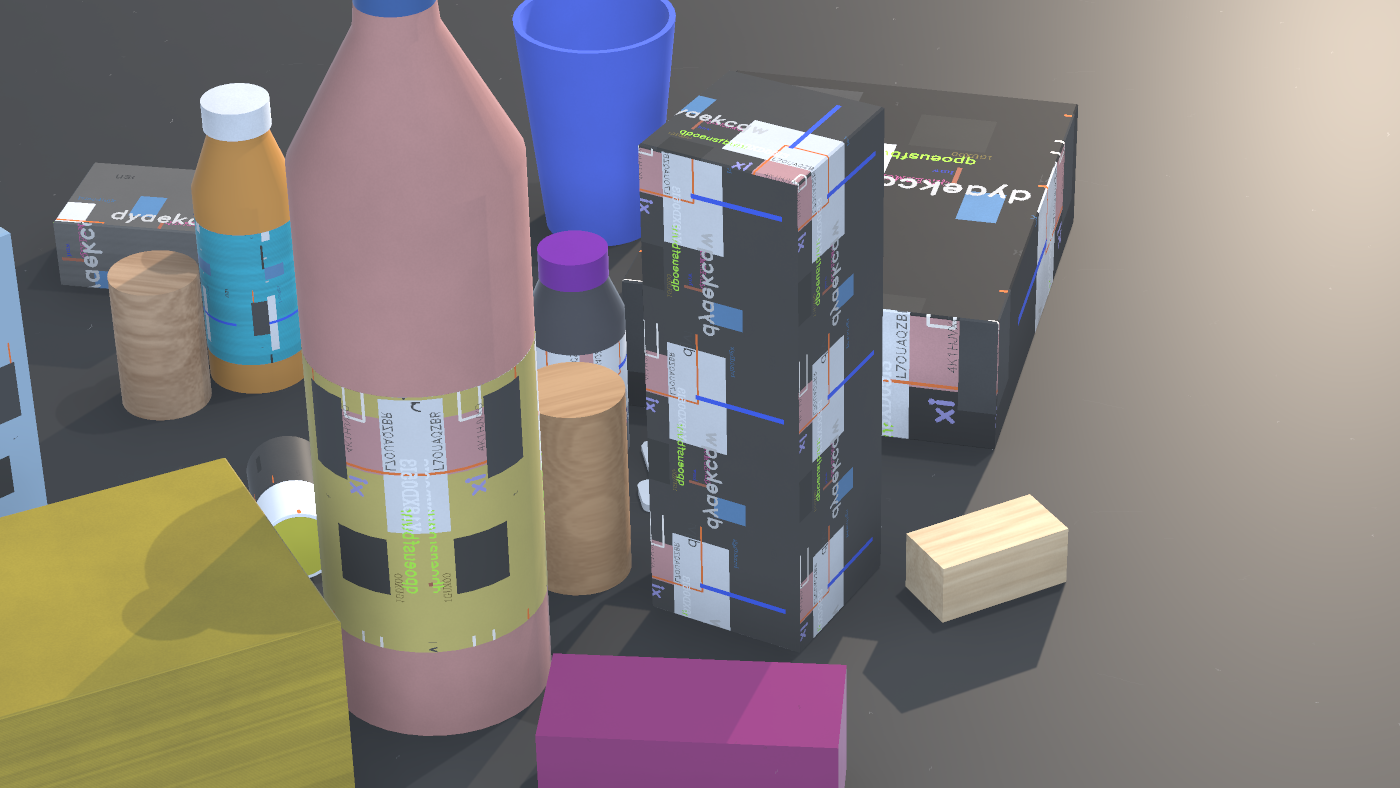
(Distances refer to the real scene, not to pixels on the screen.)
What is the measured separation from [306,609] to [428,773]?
0.099 m

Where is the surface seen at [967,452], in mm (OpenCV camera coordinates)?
(116, 25, 1584)

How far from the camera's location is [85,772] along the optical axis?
1.312m

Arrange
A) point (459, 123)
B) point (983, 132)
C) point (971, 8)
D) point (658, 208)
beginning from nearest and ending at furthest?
point (459, 123) < point (658, 208) < point (983, 132) < point (971, 8)

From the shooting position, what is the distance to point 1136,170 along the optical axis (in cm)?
179.9

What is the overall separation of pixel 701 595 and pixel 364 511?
0.167 m

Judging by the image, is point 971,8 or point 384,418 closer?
point 384,418

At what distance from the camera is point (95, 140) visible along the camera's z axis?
6.059 feet

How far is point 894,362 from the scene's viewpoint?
1.574 meters

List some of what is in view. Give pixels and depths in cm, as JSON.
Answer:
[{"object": "cylinder", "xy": [584, 477], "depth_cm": 146.8}]

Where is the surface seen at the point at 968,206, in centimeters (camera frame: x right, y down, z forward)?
(12.1, -8.4, 163.8)

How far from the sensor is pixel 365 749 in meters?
1.412

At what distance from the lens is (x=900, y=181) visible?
1659 millimetres

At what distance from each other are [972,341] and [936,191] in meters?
0.115

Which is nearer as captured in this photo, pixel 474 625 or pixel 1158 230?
pixel 474 625

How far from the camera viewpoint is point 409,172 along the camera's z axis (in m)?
1.295

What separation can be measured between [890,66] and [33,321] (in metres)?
0.478

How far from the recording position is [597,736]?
133.6cm
